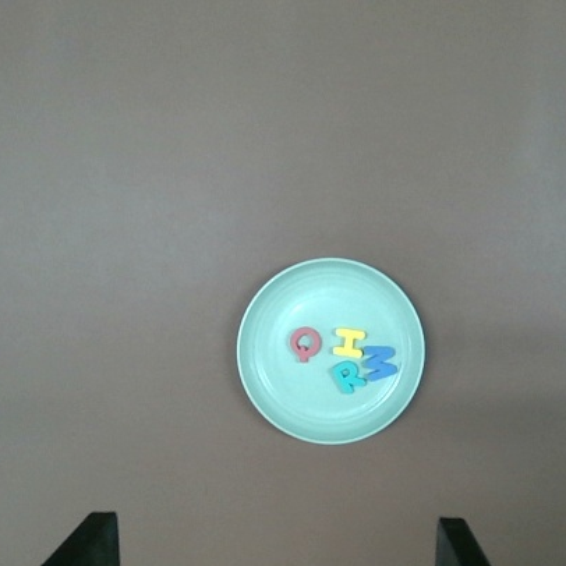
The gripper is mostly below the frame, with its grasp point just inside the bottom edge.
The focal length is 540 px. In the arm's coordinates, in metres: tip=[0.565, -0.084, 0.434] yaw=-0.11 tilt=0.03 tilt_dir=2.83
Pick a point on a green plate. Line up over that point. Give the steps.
Green plate: at (280, 384)
Where the gripper would land: (313, 364)
Error right in the image ~ -0.037 m
Error up in the image ~ -0.022 m
Image right, in the arm's axes = (cos(yaw), sin(yaw)) = (cos(-0.11), sin(-0.11)) = (0.994, -0.110)
Image up, in the arm's axes = (-sin(yaw), cos(yaw)) = (0.110, 0.994)
Move = error right * image right + error up * image up = -0.037 * (0.994, -0.110) + (-0.022) * (0.110, 0.994) = (-0.039, -0.018) m
New position = tip + move = (0.565, -0.084) + (-0.039, -0.018) = (0.526, -0.102) m
Distance to move = sqrt((-0.039)**2 + (-0.018)**2) = 0.043 m
Lined up before moving (within 0.02 m)? 0.043 >= 0.02, so no
